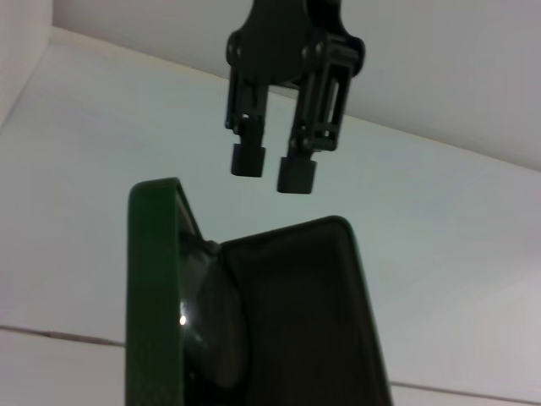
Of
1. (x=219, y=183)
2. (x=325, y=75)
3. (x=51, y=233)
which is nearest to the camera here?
(x=325, y=75)

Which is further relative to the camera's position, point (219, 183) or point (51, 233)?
point (219, 183)

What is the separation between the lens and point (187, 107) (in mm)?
611

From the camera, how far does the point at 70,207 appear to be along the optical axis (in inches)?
19.03

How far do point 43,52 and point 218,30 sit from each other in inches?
8.05

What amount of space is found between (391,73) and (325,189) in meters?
0.188

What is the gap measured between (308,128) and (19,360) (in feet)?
0.958

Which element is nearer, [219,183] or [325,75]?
[325,75]

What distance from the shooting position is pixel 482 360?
1.669 feet

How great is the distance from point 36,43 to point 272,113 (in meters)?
0.285

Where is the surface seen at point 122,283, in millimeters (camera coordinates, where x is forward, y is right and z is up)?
(451, -135, -69)

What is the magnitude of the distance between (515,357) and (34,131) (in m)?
0.539

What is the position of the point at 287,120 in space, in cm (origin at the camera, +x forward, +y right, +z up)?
(65.0, 1.5, 10.7)

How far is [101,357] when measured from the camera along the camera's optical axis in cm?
40.7

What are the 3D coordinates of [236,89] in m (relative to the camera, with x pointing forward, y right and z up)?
(0.306, -0.024, 0.069)

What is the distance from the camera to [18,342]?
15.68 inches

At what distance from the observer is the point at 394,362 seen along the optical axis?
478 millimetres

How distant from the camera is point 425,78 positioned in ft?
2.168

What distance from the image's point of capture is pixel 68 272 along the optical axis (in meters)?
0.443

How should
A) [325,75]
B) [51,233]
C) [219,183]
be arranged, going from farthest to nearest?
[219,183] > [51,233] > [325,75]

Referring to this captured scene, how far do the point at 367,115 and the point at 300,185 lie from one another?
44.3 cm

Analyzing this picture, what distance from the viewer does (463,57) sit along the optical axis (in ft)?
2.085

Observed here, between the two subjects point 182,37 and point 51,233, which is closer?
point 51,233
